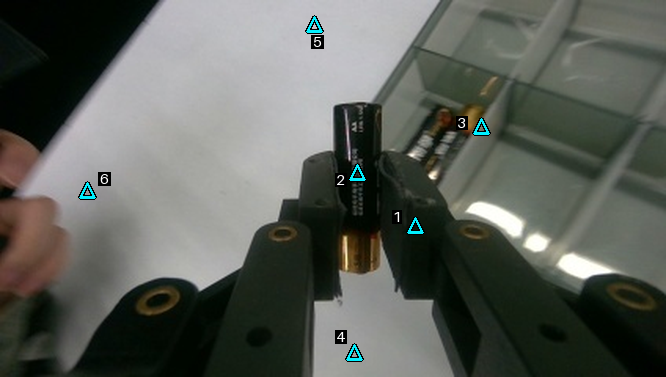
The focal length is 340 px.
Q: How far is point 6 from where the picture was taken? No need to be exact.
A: Approximately 296 millimeters.
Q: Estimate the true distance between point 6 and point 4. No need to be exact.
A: Approximately 270 millimeters.
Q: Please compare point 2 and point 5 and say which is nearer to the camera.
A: Point 2.
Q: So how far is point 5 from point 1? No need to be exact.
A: Approximately 224 millimeters.
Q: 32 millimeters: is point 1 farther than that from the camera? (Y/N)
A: Y.
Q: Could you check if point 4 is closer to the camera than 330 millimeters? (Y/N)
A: Y.
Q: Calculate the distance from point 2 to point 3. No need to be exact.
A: Approximately 80 millimeters.
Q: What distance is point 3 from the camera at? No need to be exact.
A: Approximately 142 millimeters.
